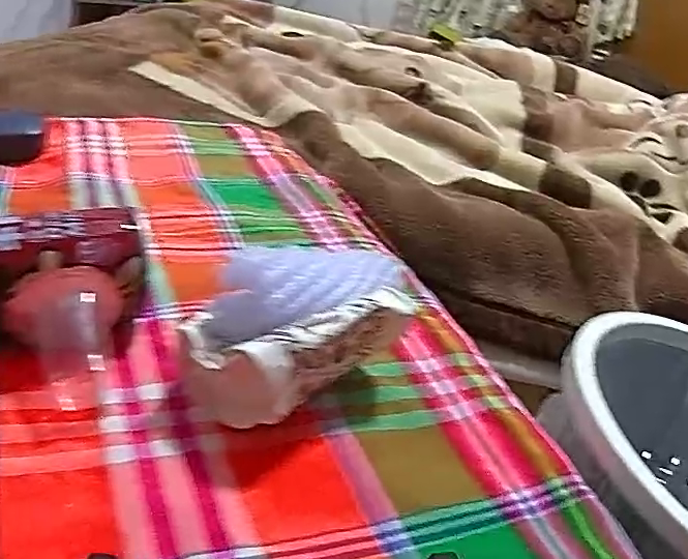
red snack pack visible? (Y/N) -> Y
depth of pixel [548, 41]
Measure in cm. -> 240.8cm
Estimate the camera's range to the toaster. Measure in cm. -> not found
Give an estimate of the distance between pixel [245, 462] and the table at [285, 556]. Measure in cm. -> 4.2cm
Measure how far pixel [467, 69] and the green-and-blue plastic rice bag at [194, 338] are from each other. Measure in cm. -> not in frame
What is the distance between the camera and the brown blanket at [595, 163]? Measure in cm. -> 94.0cm
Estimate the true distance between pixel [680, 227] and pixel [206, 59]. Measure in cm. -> 74.2cm
